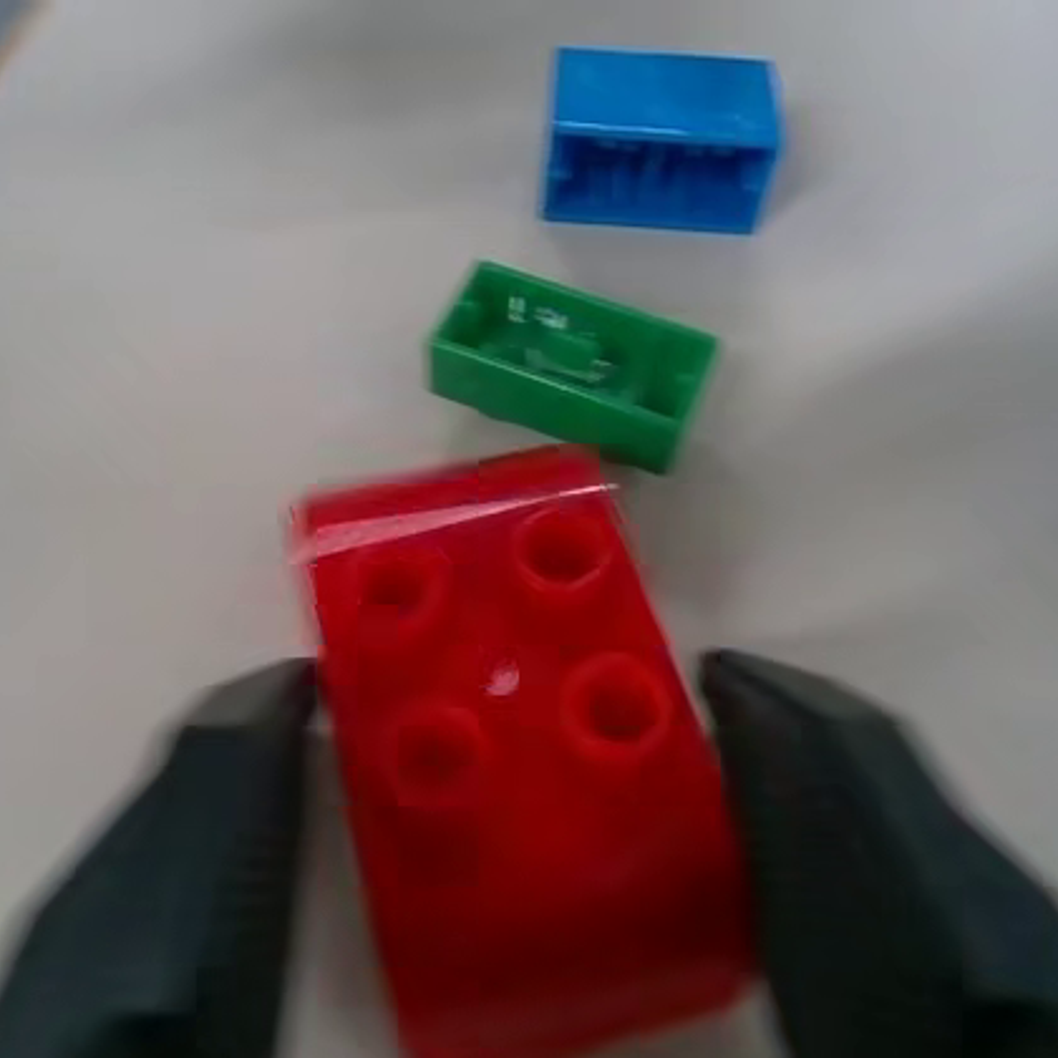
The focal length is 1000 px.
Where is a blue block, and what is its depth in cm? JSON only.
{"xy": [666, 139], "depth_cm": 13.4}
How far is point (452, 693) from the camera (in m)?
0.092
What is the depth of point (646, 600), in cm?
9.7
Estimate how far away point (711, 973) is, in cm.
8.2
